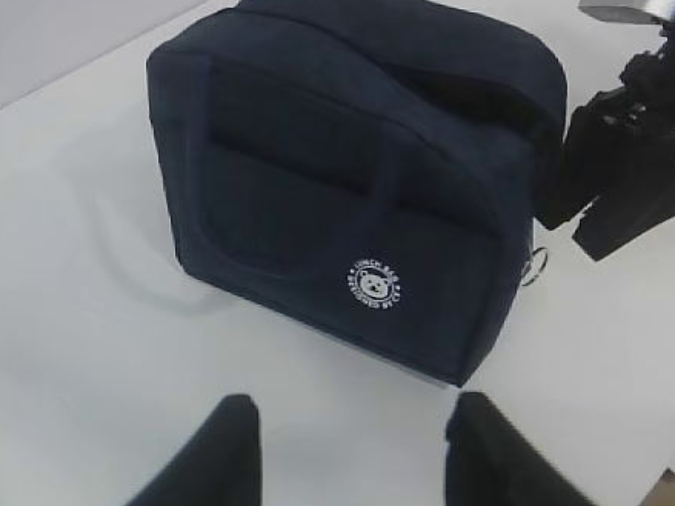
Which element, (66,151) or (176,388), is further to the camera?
(66,151)

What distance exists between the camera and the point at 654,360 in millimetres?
495

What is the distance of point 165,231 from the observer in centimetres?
56.1

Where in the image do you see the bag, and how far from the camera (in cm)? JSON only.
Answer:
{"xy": [354, 182], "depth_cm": 37.5}

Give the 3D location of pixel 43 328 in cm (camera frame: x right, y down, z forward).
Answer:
(-19.6, 5.0, 50.8)

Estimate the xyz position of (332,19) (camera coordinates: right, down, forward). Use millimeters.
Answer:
(-2, -121, 392)

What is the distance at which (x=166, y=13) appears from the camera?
71.1cm

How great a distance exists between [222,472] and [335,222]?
0.313m

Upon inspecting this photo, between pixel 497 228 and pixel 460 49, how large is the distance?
93 millimetres

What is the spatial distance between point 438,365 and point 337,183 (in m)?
0.143

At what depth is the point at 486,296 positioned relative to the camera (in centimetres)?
39.7

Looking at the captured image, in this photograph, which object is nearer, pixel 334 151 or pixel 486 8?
pixel 334 151

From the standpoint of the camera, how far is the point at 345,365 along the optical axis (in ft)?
1.611

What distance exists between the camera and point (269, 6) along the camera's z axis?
1.301ft

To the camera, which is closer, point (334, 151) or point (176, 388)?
point (334, 151)

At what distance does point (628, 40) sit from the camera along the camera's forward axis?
2.305ft

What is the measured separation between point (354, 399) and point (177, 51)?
0.768 ft

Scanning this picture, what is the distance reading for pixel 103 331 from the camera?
50.7cm
